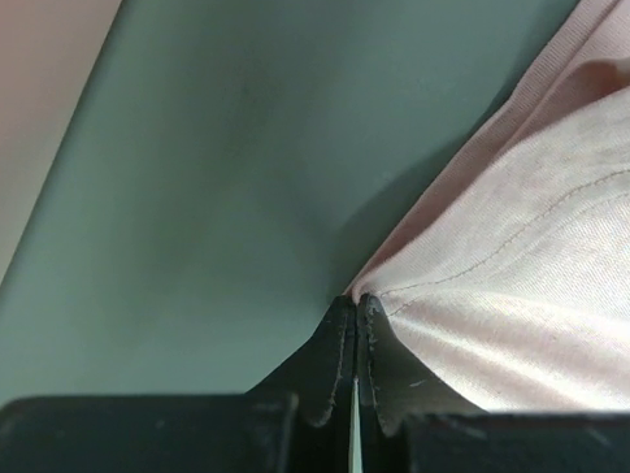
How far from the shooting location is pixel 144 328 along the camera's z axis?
0.15m

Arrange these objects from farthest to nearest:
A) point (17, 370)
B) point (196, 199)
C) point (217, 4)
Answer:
point (17, 370)
point (196, 199)
point (217, 4)

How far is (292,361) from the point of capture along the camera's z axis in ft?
0.31

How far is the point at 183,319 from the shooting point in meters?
0.15

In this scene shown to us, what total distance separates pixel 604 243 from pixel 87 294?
14.6 cm

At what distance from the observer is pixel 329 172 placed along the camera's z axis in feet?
0.44

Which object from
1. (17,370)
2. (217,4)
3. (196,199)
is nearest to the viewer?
(217,4)

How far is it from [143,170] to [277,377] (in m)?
0.07

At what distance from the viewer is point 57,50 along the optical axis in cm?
11.3

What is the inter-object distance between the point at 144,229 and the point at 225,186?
2.5 cm

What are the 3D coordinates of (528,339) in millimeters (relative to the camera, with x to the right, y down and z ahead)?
(66, 32, 152)

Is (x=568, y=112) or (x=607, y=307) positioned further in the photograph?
(x=607, y=307)

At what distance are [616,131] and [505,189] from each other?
0.03m

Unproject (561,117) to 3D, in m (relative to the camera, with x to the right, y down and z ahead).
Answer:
(0.063, -0.030, 0.124)

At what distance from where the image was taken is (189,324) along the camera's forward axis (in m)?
0.15

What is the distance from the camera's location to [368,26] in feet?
0.39

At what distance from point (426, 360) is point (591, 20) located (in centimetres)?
10.3

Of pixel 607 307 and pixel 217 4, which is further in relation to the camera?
pixel 607 307

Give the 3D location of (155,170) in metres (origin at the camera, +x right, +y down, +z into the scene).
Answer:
(-0.040, -0.017, 0.133)

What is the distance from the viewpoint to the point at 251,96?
4.94 inches

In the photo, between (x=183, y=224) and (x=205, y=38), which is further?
(x=183, y=224)

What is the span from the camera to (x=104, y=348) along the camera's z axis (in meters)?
0.16
